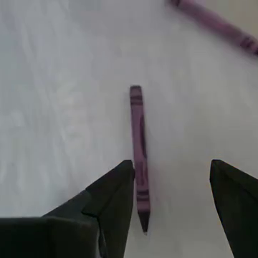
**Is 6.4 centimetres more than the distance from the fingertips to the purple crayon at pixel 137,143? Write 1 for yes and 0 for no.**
1

